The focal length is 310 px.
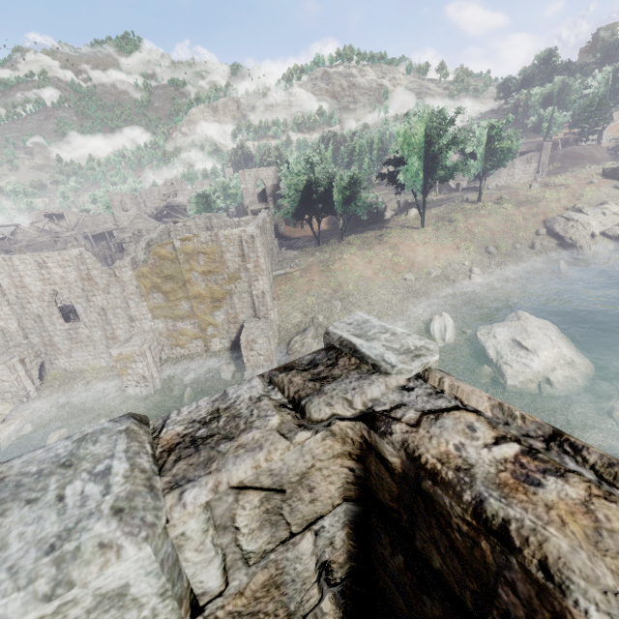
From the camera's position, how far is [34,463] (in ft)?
2.57

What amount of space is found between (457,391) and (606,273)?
39836 millimetres

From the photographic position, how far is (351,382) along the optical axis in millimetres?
1030

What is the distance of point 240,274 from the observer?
23.9 m

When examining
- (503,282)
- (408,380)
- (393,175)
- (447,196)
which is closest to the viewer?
(408,380)

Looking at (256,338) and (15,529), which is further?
(256,338)

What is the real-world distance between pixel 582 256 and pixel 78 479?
142ft

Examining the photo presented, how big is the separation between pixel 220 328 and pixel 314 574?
84.0 feet

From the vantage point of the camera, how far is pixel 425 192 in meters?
34.4

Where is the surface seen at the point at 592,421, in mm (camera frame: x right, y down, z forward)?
(14411, 5690, 15766)

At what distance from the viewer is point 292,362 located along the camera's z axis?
1183 millimetres

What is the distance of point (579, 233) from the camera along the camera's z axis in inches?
1299

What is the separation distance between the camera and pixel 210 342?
84.5 ft

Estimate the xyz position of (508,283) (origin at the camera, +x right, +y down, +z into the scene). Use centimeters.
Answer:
(1903, -245, 2964)

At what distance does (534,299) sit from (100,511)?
3353cm

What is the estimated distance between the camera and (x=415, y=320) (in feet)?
84.7

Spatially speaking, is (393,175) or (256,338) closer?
(256,338)

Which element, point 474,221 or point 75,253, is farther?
point 474,221

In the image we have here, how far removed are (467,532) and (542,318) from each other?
27.7 m

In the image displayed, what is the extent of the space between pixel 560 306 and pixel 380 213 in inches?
1043

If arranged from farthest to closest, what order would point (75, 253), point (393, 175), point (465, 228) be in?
point (393, 175) → point (465, 228) → point (75, 253)

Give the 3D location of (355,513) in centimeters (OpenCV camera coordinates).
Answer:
(15, 67, 101)

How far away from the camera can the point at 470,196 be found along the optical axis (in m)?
45.6
